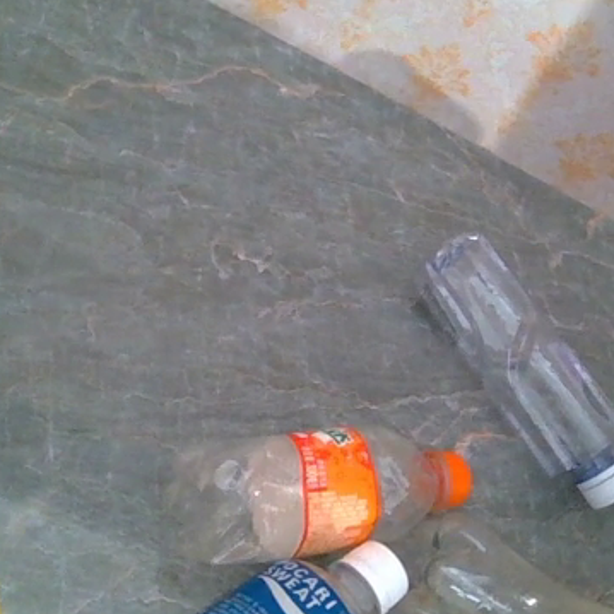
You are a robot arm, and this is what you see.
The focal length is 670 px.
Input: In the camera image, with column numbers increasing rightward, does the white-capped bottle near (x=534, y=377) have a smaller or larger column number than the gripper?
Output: Larger.
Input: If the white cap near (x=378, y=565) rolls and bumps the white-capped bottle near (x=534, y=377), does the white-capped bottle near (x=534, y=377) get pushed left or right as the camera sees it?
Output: Right.
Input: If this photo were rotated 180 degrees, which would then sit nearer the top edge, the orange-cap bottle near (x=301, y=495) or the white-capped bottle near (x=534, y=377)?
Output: The orange-cap bottle.
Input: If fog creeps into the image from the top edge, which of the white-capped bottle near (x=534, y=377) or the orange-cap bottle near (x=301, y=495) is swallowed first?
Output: The white-capped bottle.
